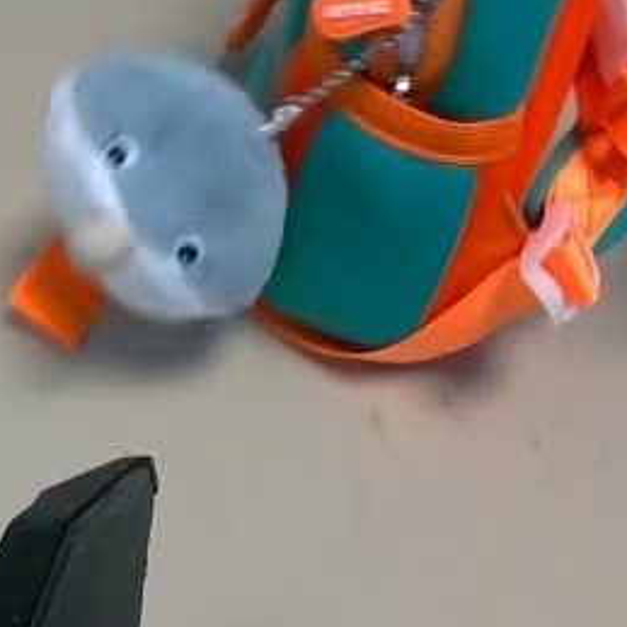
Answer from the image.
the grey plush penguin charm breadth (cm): 7.0
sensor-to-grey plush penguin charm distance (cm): 26.9
